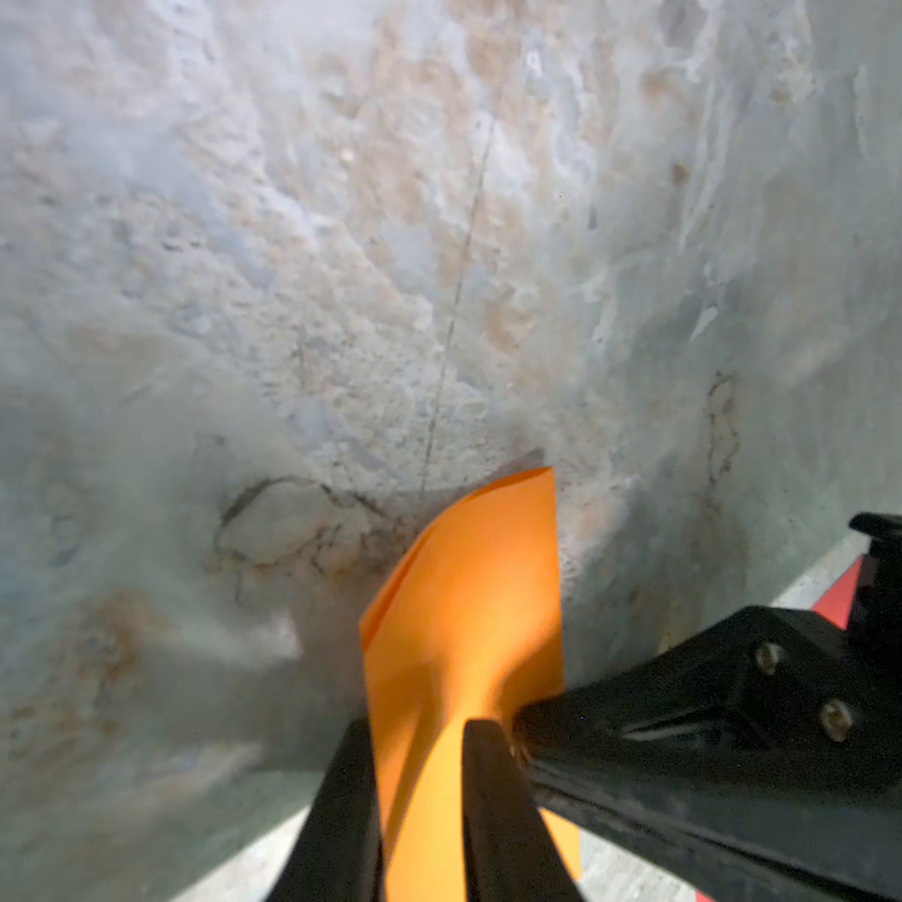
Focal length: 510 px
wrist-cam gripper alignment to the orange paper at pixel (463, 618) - Right 0.8 centimeters; up 1.6 centimeters.
